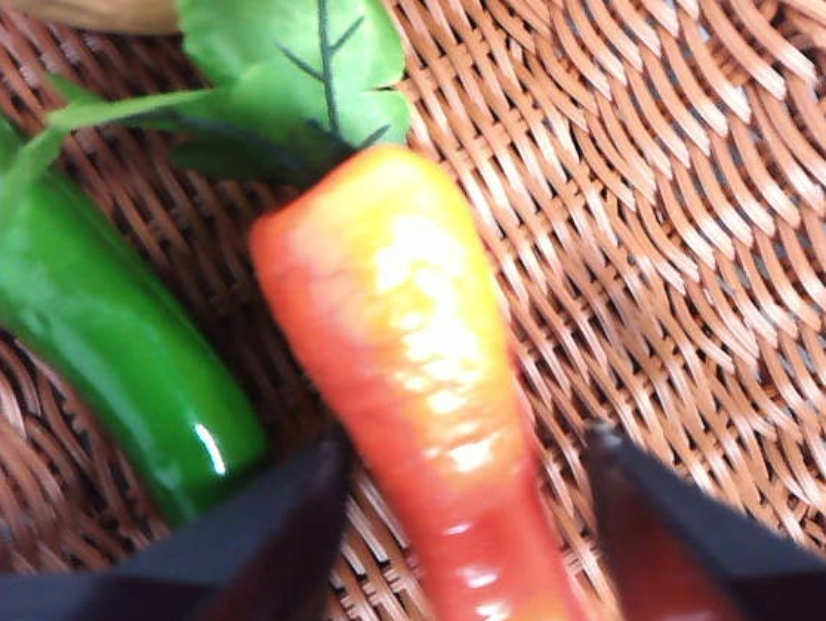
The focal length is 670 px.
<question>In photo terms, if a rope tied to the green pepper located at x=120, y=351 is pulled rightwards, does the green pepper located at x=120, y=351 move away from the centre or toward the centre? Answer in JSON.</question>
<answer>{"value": "toward the centre"}</answer>
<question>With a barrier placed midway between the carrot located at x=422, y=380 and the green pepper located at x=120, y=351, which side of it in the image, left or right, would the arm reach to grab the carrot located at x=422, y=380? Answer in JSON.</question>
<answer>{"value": "right"}</answer>
